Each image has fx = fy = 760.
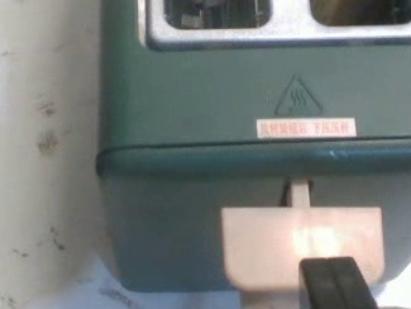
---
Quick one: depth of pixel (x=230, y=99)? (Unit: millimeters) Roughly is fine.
I'd say 237 mm.
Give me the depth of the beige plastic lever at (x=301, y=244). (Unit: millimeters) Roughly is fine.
Roughly 232 mm.
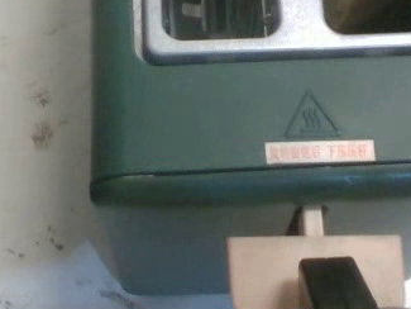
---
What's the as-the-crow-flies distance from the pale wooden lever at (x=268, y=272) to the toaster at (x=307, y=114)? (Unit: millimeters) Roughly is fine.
46 mm
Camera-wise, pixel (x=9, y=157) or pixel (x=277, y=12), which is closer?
Pixel (x=277, y=12) is the nearer one.
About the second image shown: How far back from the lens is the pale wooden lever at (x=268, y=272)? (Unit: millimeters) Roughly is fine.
Estimated at 214 mm.
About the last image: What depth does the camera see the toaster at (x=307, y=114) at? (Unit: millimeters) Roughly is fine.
The depth is 217 mm.
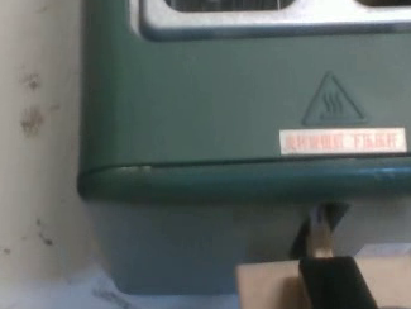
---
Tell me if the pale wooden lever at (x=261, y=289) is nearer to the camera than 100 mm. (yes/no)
no
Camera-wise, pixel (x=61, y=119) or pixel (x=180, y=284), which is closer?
Pretty sure it's pixel (x=180, y=284).
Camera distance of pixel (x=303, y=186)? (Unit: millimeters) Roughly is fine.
Close to 187 mm.
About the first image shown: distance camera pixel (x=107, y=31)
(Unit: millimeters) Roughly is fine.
That's 250 mm.
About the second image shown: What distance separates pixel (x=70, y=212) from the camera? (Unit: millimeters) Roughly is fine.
Close to 370 mm.
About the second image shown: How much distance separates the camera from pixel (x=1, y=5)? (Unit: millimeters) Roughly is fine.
Approximately 409 mm.
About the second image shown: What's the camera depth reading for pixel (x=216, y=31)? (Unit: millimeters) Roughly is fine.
Its depth is about 320 mm.
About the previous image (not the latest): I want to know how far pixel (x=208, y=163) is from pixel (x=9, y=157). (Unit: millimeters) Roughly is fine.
Best guess: 194 mm.
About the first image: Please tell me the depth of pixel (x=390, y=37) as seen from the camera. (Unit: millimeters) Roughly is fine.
Maybe 250 mm.
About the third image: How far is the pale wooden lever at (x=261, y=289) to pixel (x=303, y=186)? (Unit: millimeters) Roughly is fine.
They're about 30 mm apart.
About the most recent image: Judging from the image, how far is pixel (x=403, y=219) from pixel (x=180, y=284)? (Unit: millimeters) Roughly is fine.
The distance is about 110 mm.
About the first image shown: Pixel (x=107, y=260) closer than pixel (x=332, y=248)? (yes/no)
no
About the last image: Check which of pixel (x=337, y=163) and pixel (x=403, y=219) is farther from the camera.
Pixel (x=403, y=219) is further.
